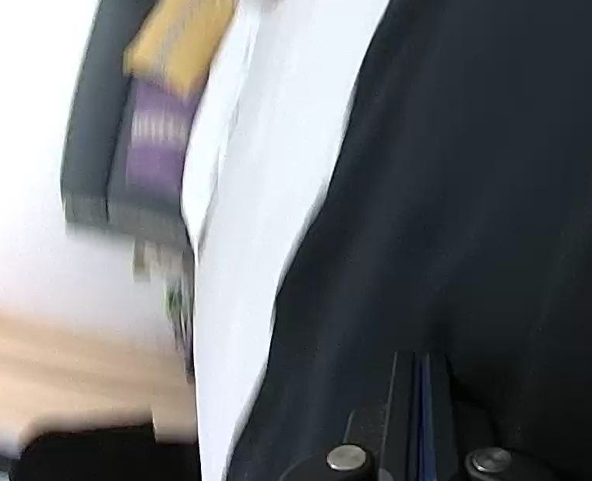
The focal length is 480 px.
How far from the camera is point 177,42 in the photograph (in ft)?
4.93

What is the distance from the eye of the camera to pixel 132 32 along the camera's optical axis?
169.6 centimetres

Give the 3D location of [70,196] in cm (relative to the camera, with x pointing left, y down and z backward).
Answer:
(92.9, -16.8, -178.8)

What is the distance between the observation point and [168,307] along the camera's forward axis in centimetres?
213.0

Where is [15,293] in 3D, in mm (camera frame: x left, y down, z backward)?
(1466, 264, -2140)

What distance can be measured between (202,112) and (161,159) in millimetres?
245

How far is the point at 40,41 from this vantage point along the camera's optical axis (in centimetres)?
184.5

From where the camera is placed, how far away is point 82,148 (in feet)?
5.70

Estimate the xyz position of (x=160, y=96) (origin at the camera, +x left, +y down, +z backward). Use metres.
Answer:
(0.498, -0.490, -1.593)

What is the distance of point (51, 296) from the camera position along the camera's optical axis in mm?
2202

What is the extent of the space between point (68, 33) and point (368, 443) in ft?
7.48

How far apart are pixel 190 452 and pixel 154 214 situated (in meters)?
0.93

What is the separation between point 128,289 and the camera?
2.19 meters

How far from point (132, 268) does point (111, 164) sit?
658 mm

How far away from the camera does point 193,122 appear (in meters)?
1.55

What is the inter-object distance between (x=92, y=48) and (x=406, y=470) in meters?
1.99

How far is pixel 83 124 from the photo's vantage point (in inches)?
67.73
